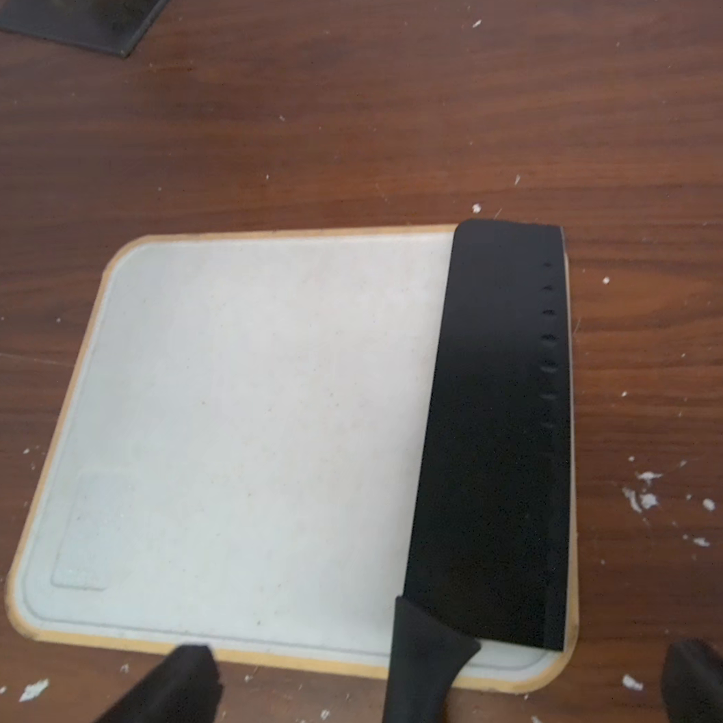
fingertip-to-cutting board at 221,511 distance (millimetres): 160
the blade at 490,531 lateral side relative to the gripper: right
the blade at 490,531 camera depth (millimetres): 200
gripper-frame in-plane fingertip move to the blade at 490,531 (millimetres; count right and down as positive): 30, 52
